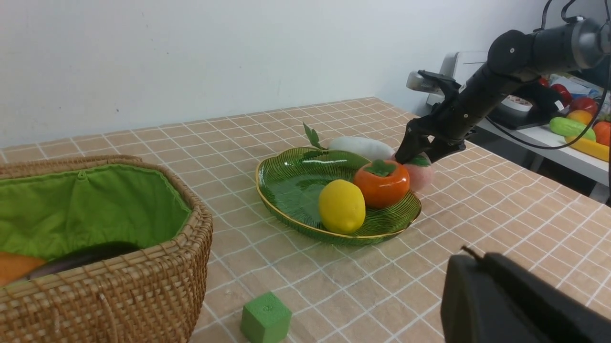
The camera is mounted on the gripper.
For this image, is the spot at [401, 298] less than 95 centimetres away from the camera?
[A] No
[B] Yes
B
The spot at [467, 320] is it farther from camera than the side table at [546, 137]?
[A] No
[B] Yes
A
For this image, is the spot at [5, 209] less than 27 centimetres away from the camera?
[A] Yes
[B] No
B
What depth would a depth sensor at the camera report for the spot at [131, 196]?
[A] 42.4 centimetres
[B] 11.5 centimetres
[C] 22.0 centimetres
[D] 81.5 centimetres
A
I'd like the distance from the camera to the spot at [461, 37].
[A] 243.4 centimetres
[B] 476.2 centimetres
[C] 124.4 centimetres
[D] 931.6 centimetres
C
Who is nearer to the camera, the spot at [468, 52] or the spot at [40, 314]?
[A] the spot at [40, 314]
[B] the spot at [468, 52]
A
